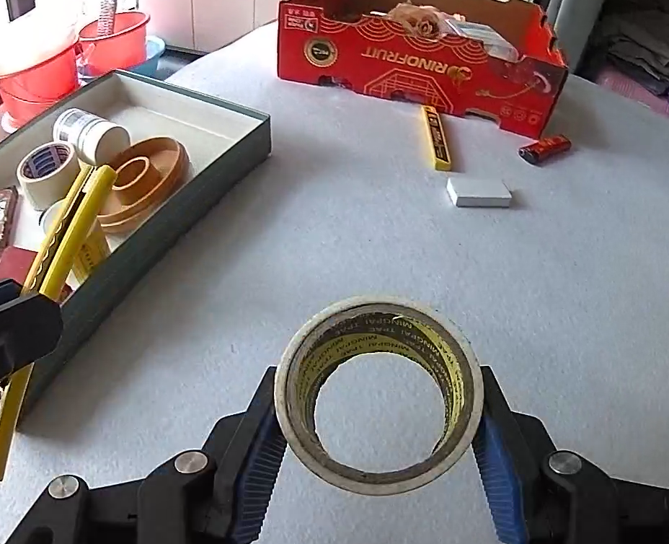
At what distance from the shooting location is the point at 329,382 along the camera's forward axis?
23.5 centimetres

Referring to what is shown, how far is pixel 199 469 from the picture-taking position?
0.077m

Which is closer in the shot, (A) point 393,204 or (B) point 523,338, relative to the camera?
(B) point 523,338

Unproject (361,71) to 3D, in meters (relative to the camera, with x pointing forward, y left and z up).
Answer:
(0.413, -0.024, 0.201)

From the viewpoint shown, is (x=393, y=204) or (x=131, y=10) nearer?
(x=393, y=204)

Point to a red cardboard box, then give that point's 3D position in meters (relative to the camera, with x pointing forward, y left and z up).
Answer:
(418, 66), at (0.392, -0.078, 0.199)

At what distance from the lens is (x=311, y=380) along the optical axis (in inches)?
4.64

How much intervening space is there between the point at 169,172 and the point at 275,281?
0.321 ft

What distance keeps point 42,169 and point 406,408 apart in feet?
1.086

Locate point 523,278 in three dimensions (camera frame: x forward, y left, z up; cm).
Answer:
(29.0, -13.1, -0.5)

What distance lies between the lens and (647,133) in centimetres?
46.0

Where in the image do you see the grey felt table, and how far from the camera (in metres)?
(591,290), 0.287 metres

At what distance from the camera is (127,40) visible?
1.266 m

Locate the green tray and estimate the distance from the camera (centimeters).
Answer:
[202,182], 28.6 centimeters

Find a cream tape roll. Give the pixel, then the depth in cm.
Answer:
(378,395), 23.1 cm

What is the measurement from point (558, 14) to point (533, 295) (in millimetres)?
809

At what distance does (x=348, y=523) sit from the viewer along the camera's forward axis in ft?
0.613

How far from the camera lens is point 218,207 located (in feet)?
1.027

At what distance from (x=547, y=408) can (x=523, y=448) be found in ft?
0.583

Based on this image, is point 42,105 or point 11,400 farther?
point 42,105

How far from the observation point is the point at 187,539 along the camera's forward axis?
6.0 centimetres

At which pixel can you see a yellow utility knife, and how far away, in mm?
(68, 239), 123 mm
